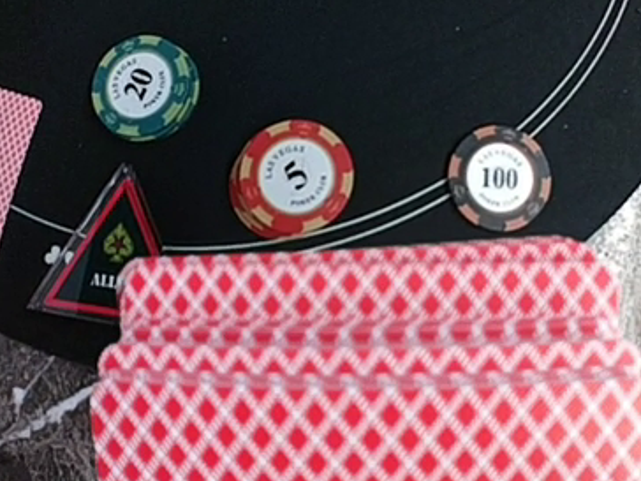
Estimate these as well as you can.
<question>From where this photo was taken, how far away is point [608, 199], in millimetres? Return JSON.</question>
<answer>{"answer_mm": 218}</answer>
<question>For point [560, 9] and point [449, 316], how much farther from the camera is the first, in millimetres? Return JSON.</question>
<answer>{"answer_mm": 150}</answer>
<question>Which of the two, point [578, 141] or point [263, 381], is further from the camera? Return JSON.</question>
<answer>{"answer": "point [578, 141]"}</answer>
<question>How far is point [108, 71] from where the picture was taken, in millimetres? Return JSON.</question>
<answer>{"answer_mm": 219}</answer>
<question>What distance separates point [618, 185] from the camera, in millimetres? Return JSON.</question>
<answer>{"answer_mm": 218}</answer>
